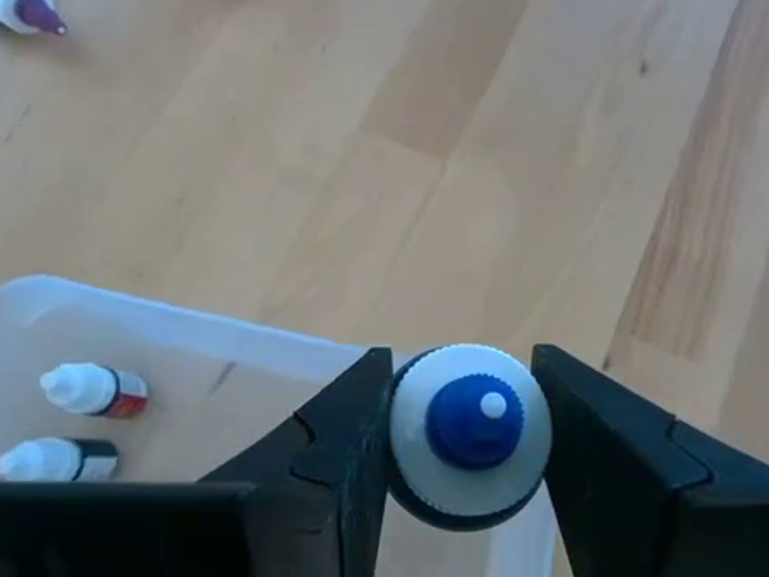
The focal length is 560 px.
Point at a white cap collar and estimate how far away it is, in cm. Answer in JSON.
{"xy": [407, 473], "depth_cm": 8.6}
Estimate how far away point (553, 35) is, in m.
0.276
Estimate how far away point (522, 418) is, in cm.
8.5
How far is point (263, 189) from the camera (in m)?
0.257
